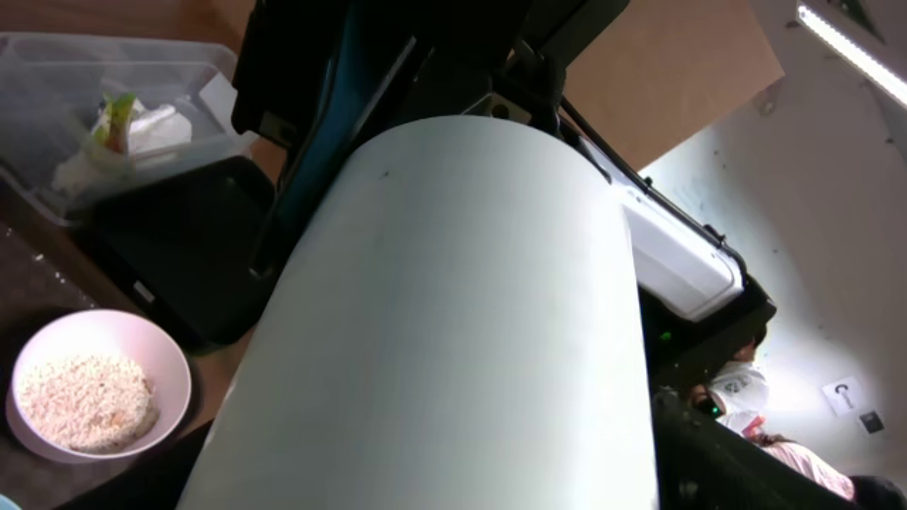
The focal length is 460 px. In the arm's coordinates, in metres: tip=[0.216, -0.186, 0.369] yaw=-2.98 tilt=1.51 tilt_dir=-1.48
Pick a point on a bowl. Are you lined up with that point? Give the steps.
Bowl: pixel (95, 332)
Going straight down, the gripper lands: below the picture
Gap right in the picture ≈ -0.058 m
Gap up in the picture ≈ 0.220 m
Picture right, in the arm's axes = (cos(yaw), sin(yaw)) = (cos(-2.98), sin(-2.98)) = (-0.987, -0.161)
Picture up, in the arm's axes = (-sin(yaw), cos(yaw)) = (0.161, -0.987)
Move = gap right * picture right + gap up * picture up = -0.058 * (-0.987, -0.161) + 0.220 * (0.161, -0.987) = (0.093, -0.208) m
New position = tip + move = (0.216, -0.186) + (0.093, -0.208) = (0.309, -0.394) m
Distance to move = sqrt(0.093^2 + (-0.208)^2) = 0.228 m
Lined up (within 0.02 m)? 0.228 >= 0.02, so no
